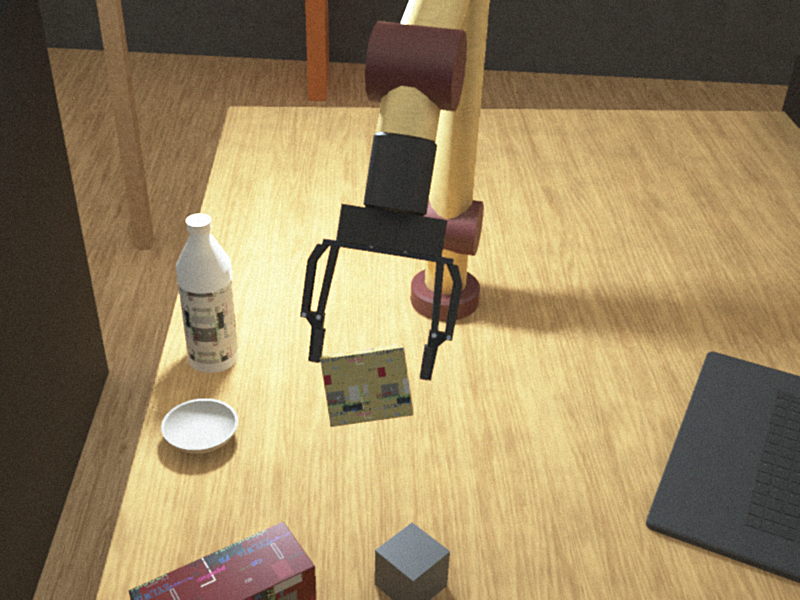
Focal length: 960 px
(1) Can you tell how far the bowl at [199, 425] is from the camera? Tell me briefly.
Solution: 1204 millimeters.
(2) Can you tell how far the bottle at [207, 299] is from the camera? Tell me briefly.
Solution: 1228 millimeters.
(3) Can you tell how far the block at [411, 565] is from the camera? Tell me briefly.
Solution: 969 millimeters.
(4) Can you tell how far the box at [367, 385] is from the camera? Tell me briefly.
Solution: 962 millimeters.
(5) Can you tell how far pixel [602, 141] is from the camera? Tell me briefly.
Solution: 1920 millimeters.
(6) Can you tell how far pixel [118, 88] is from the camera? Tell me briefly.
Solution: 2602 millimeters.
(7) Quick one: depth of pixel [401, 370]? Tell me briefly.
Solution: 961 millimeters, roughly.
